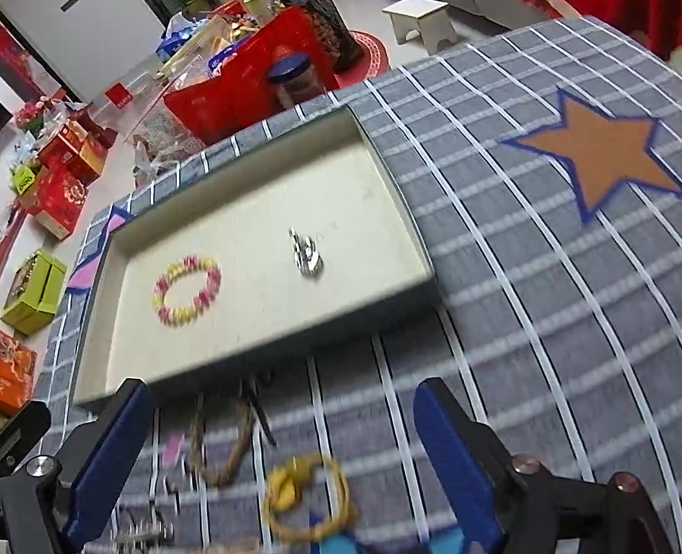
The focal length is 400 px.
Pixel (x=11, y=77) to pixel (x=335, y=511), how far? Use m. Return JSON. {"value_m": 3.749}
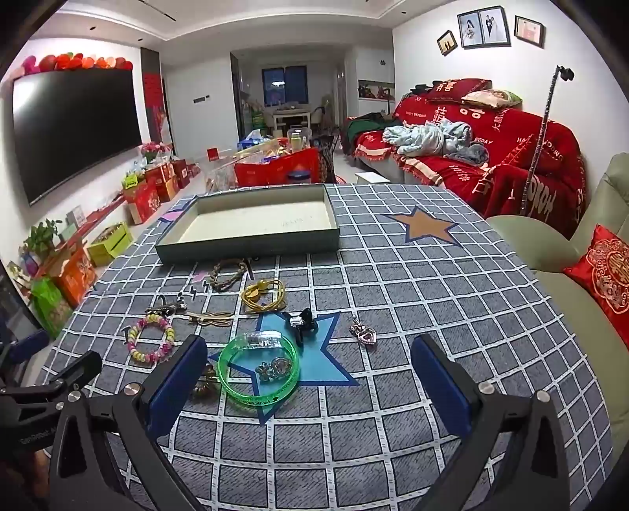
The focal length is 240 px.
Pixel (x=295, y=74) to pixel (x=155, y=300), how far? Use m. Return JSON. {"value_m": 6.501}
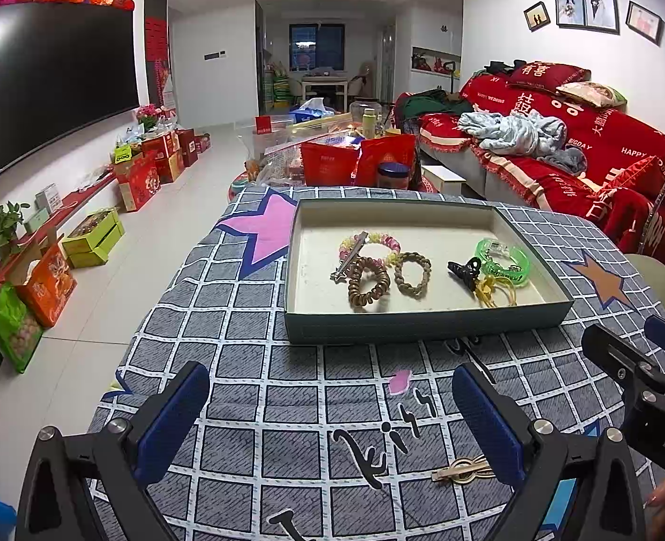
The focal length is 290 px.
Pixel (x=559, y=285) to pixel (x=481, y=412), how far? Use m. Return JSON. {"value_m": 0.263}
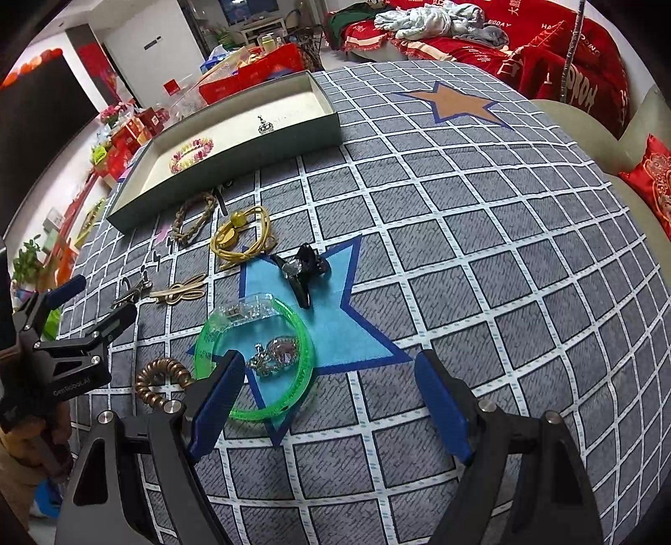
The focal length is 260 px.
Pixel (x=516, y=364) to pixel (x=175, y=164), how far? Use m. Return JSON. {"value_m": 0.411}
